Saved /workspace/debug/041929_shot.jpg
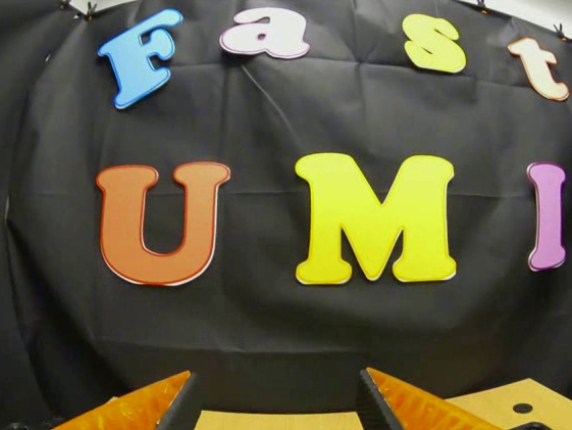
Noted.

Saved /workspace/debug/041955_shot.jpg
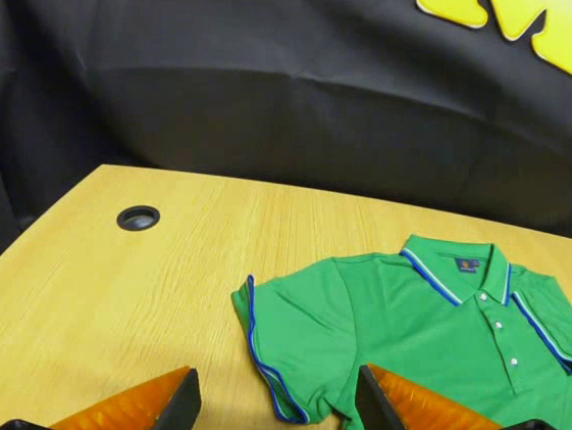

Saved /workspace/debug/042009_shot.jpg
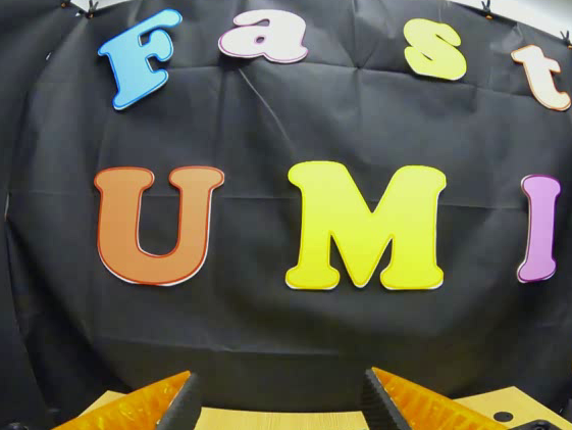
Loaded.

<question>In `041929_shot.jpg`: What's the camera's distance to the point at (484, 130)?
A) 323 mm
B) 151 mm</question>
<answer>A) 323 mm</answer>
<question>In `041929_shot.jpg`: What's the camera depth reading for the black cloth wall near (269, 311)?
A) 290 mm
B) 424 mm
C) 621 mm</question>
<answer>A) 290 mm</answer>
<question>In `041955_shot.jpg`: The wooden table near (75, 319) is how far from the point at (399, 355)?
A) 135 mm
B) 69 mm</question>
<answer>A) 135 mm</answer>
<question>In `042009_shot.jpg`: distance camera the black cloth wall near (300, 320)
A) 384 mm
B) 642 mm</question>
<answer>B) 642 mm</answer>
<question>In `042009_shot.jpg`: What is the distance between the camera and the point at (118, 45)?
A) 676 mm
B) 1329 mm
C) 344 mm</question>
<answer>A) 676 mm</answer>
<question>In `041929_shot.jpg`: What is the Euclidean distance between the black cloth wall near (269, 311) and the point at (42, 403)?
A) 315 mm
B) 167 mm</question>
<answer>A) 315 mm</answer>
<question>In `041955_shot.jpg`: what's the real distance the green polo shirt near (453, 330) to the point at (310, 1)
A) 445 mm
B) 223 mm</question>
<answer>B) 223 mm</answer>
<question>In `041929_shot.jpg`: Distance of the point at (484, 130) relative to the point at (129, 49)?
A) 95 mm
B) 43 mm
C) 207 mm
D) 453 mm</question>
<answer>D) 453 mm</answer>
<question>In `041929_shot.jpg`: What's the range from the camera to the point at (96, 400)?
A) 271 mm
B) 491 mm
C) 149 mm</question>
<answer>A) 271 mm</answer>
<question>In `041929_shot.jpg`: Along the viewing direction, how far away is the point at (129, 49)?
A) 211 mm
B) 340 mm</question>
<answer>B) 340 mm</answer>
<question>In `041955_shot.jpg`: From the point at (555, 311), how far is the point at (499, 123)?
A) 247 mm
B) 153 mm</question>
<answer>B) 153 mm</answer>
